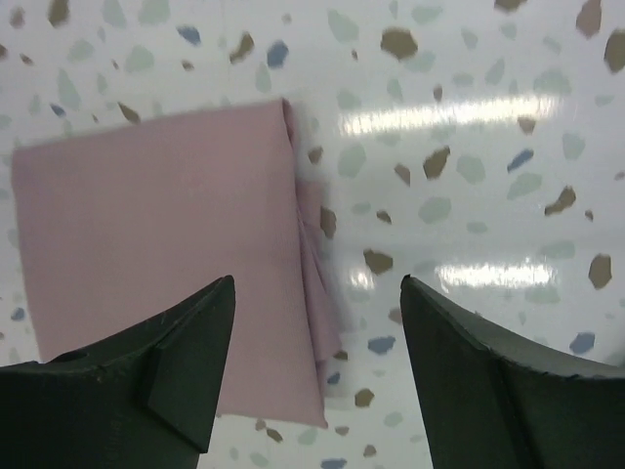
Compute the depth of the point at (177,331) in camera coordinates. [cm] Digits only. 9.1
How far is the point at (142,261) from me, looking through this camera in cm? Digits only. 26.5
Distance of the point at (44,274) from the lens in cm? Digits only. 27.9
Compute the depth of the point at (23,447) in camera coordinates. [cm] Digits only. 4.9
